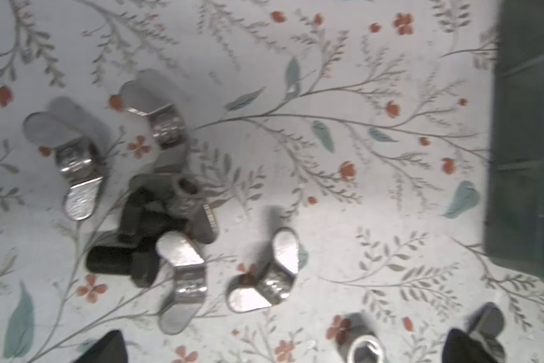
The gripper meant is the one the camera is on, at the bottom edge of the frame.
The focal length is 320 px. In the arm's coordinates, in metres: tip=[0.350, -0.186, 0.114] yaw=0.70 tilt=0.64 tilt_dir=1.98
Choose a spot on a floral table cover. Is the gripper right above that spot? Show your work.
Floral table cover: at (310, 22)
Going straight down, the gripper lands at: (245, 284)
Gap right in the image ~ 0.041 m
Gap up in the image ~ 0.157 m
Image right, in the arm's axes = (cos(yaw), sin(yaw)) = (cos(0.70), sin(0.70)) = (0.765, 0.644)
Image up, in the arm's axes = (-sin(yaw), cos(yaw)) = (-0.644, 0.765)
Move = gap right * image right + gap up * image up = 0.041 * (0.765, 0.644) + 0.157 * (-0.644, 0.765) = (-0.070, 0.147) m
Target = tip + move = (0.350, -0.186) + (-0.070, 0.147) = (0.280, -0.039) m
Length of the move = sqrt((-0.070)**2 + 0.147**2) = 0.163 m
Lined up (within 0.02 m)? 0.163 >= 0.02, so no
